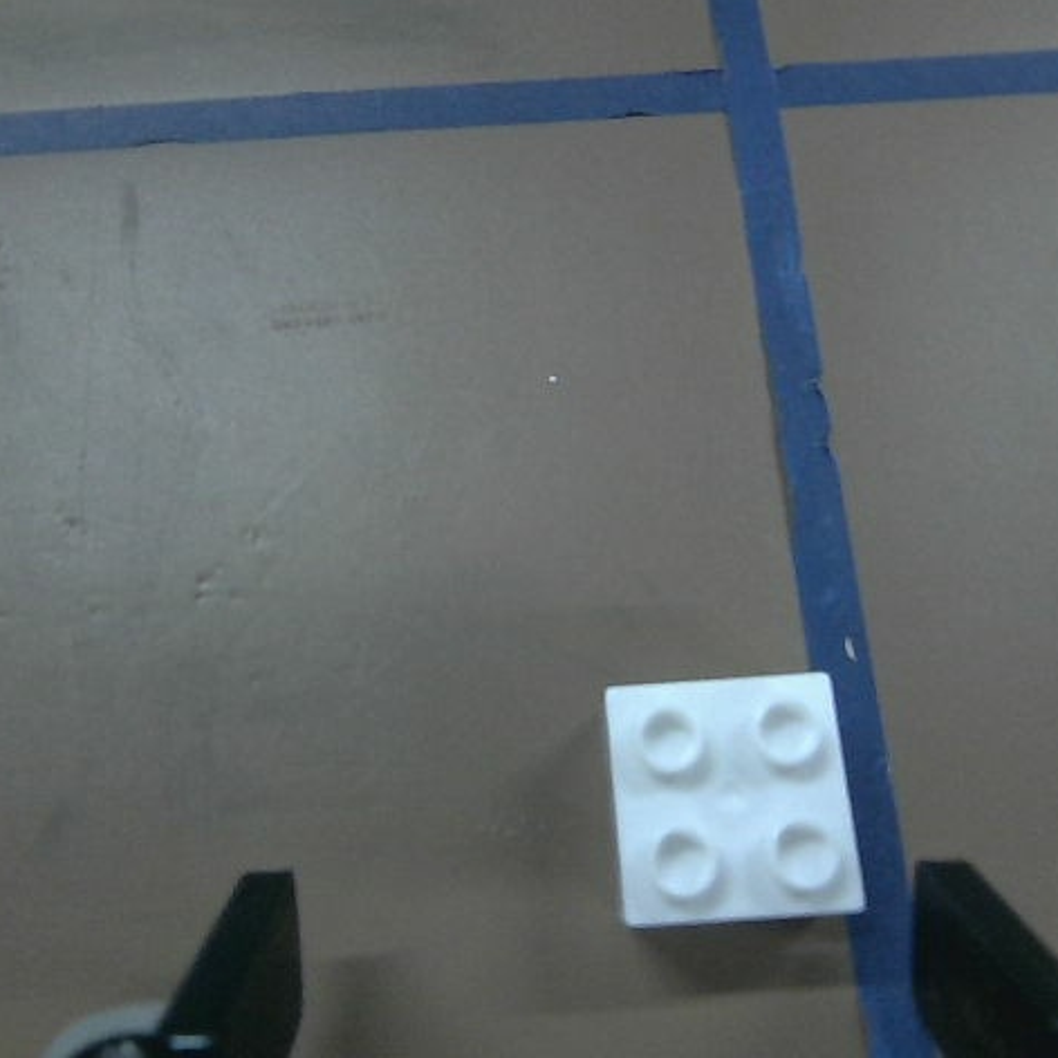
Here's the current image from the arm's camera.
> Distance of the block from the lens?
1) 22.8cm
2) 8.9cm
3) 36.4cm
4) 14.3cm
4
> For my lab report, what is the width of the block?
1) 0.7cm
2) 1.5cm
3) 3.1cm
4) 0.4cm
3
